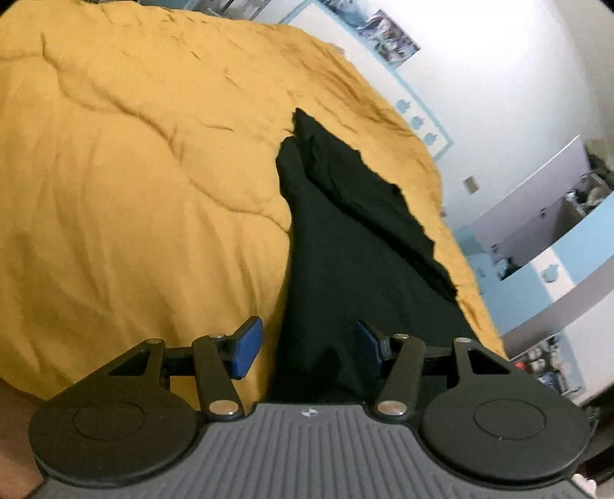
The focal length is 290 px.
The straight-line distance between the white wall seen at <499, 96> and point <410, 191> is 1.57 m.
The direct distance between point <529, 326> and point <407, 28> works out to 2.23 m.
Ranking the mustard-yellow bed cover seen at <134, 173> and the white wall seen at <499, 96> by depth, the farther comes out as the white wall.
